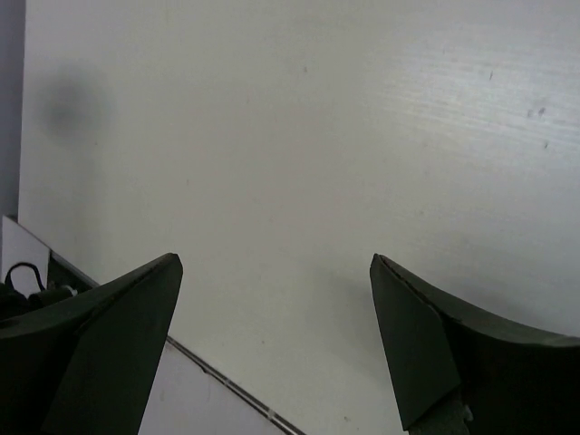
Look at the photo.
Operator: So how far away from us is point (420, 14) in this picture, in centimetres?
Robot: Roughly 26 centimetres from the viewpoint.
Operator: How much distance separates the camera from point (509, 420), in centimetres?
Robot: I'd estimate 6 centimetres.
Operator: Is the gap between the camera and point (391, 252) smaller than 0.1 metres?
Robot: nope
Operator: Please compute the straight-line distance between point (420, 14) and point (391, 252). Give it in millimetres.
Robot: approx 184 millimetres
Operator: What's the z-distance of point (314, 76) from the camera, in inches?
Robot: It's 12 inches away.
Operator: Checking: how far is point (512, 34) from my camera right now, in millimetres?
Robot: Depth: 235 millimetres.
